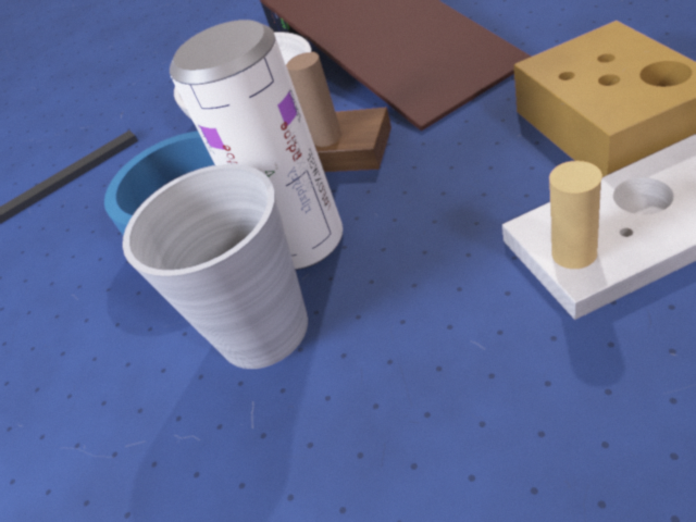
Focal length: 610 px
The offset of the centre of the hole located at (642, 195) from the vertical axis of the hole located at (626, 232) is 29 mm.
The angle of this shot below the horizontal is 44°.
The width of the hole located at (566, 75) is 10 mm.
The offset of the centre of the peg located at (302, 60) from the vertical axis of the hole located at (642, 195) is 204 mm.
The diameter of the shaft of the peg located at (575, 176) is 22 mm.
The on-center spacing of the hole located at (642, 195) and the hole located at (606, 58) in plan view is 101 mm.
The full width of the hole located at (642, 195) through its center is 29 mm.
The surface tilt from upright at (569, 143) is 0°.
